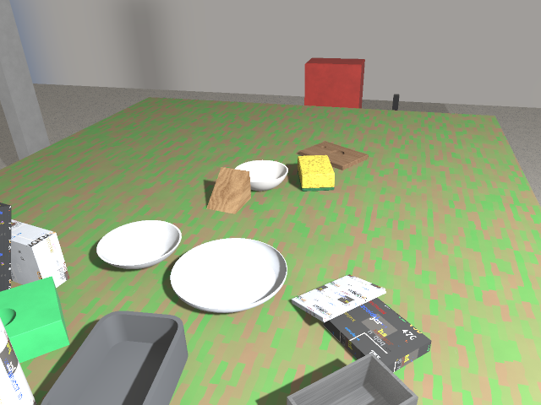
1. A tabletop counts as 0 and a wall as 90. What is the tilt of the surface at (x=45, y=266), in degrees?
Approx. 90 deg
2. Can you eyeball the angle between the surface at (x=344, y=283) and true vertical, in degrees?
Approx. 73 deg
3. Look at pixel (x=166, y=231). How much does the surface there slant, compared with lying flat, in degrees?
Approx. 49 deg
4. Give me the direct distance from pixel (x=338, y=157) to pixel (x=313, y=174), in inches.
Approx. 7 inches
